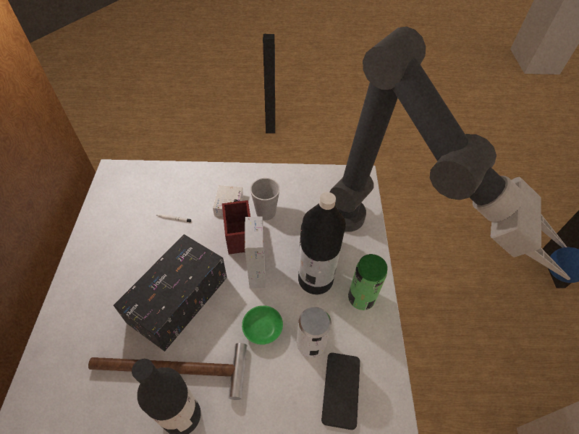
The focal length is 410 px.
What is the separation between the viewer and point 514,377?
5.920 ft

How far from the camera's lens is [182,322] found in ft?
3.003

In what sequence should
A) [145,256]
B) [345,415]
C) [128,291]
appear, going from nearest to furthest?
[345,415], [128,291], [145,256]

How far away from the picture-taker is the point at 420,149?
266.4cm

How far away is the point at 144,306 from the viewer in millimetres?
864

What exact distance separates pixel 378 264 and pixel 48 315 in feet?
2.485

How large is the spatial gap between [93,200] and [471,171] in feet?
3.205

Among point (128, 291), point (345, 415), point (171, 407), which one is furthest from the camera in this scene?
point (128, 291)

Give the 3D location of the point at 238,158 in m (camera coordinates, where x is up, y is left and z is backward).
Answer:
(0.364, 0.319, -2.577)

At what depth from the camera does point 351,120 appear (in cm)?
282.3

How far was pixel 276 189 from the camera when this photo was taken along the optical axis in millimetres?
1092

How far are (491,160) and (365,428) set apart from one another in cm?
56.4

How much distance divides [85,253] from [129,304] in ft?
0.905

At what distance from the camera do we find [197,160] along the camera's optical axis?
256.1cm

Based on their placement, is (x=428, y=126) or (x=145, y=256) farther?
(x=145, y=256)

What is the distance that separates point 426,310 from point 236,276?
4.216 ft

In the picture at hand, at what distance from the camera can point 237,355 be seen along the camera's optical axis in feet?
2.877

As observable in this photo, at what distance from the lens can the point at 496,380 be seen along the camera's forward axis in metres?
1.795

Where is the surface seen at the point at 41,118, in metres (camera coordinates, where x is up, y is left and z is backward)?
(0.243, 0.613, -1.019)

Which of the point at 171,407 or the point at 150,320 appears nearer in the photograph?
the point at 171,407

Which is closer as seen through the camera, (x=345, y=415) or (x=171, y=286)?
(x=345, y=415)

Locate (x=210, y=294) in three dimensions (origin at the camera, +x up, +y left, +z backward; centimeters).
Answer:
(-18.4, 18.7, -97.5)

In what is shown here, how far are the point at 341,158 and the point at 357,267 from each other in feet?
5.896
